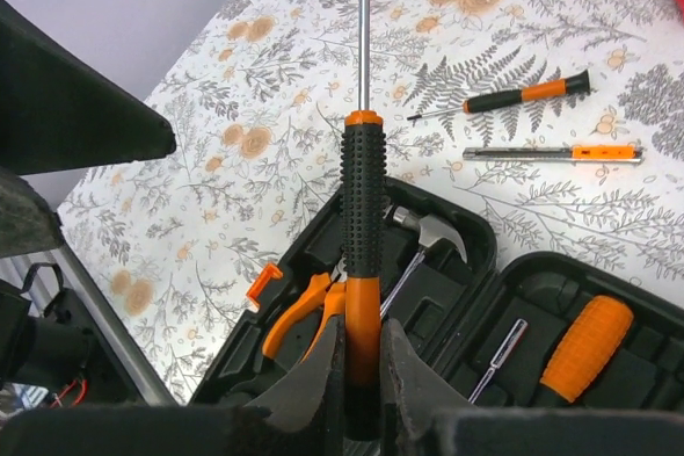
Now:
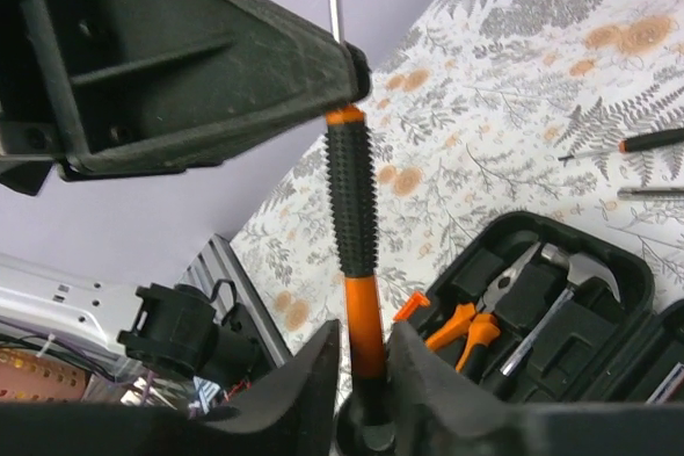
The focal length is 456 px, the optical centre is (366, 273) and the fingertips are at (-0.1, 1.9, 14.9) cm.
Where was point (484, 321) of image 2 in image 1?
[339, 291]
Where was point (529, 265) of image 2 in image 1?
[381, 229]
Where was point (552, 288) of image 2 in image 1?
[404, 252]
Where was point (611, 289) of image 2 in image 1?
[459, 250]
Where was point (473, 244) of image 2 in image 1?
[325, 209]
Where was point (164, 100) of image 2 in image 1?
out of view
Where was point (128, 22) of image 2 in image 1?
out of view
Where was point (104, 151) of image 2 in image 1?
out of view
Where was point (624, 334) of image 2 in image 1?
[471, 294]
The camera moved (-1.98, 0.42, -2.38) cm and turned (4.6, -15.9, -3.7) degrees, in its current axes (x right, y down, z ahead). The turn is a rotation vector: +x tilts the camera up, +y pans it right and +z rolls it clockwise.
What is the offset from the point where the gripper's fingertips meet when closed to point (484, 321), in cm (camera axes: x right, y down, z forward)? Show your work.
In image 1: (339, 291)
Lens distortion: small
Without the rotation = (339, 291) rotated by (-4.6, 15.9, 3.7) degrees = (465, 331)
Disparity in x = 465 - 484 = -19 px
Pixels from centre = 465 - 366 = 99 px
Depth = (focal length × move right - pixels from centre × move ahead) / disparity = (456 × (-1.98) - 99 × (-2.38)) / (-19) = (-902.88 - (-235.62)) / (-19) = -667.26 / (-19) = 35.1 cm
Right of the camera = (x - centre x) × depth / focal length = (484 - 366) × 35.1 / 456 = 9.1 cm
Down from the camera = (y - centre y) × depth / focal length = (321 - 273) × 35.1 / 456 = 3.7 cm
From the fingertips = (right, down, depth) - fingertips = (9.1, 3.7, 35.1) - (-0.1, 1.9, 14.9) = (9.2, 1.8, 20.2) cm
Between the fingers? no
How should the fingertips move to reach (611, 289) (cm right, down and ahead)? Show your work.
In image 1: (459, 250)
Lens distortion: small
Without the rotation = (459, 250) rotated by (-4.6, 15.9, 3.7) degrees = (603, 297)
Disparity in x = 603 - 611 = -8 px, too small to triangulate
Estimated depth ≈ 30.4 cm
Right of the camera ≈ 16.5 cm
Down from the camera ≈ 1.1 cm
From the fingertips = (right, down, depth) - fingertips = (16.5, 1.1, 30.4) - (-0.1, 1.9, 14.9) = (16.6, -0.8, 15.5) cm
Between the fingers? no
